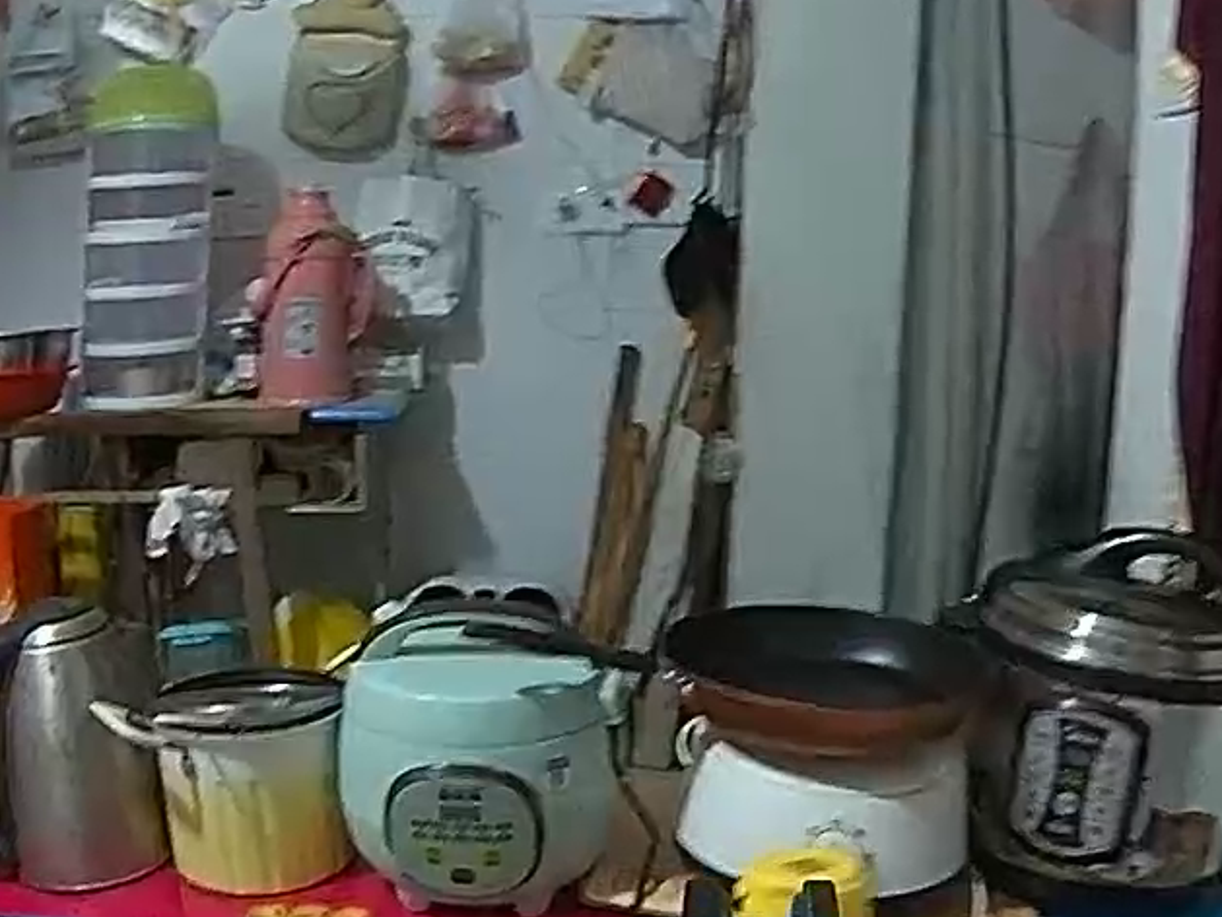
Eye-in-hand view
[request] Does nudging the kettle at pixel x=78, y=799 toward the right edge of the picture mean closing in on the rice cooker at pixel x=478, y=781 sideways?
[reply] Yes
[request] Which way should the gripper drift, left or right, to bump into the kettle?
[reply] Left
